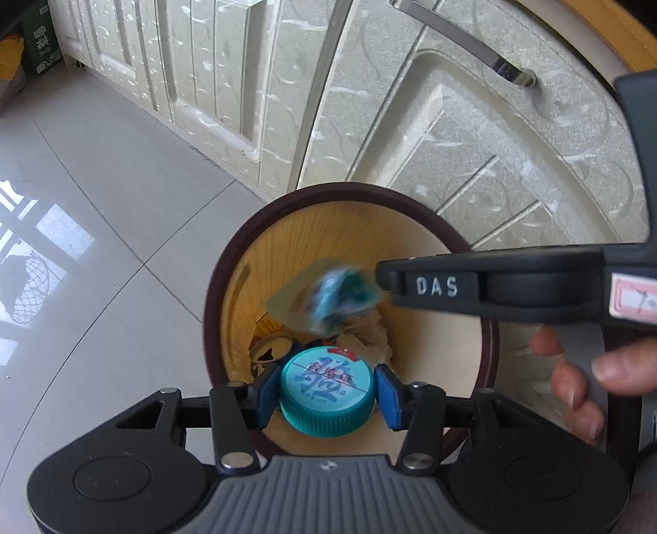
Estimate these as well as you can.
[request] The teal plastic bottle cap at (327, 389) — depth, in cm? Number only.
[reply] 13.2
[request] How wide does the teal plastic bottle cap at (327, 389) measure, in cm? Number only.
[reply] 4.2
